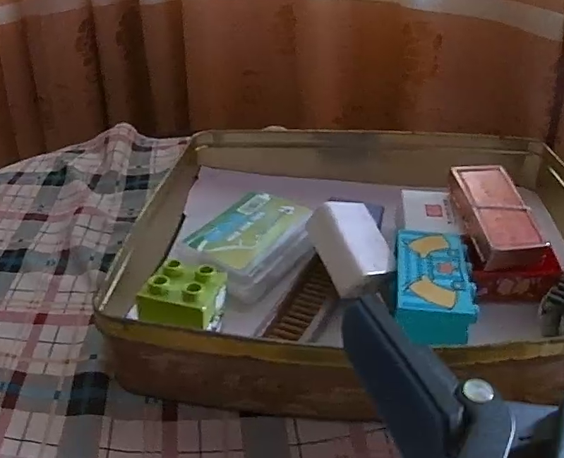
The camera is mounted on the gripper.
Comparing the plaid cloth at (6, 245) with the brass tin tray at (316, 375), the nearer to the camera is the brass tin tray.
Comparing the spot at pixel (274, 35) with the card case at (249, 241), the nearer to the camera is the card case at (249, 241).
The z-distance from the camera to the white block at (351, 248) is 0.217m.
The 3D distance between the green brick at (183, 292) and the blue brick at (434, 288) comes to 0.118m.
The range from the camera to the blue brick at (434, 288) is 0.201m.
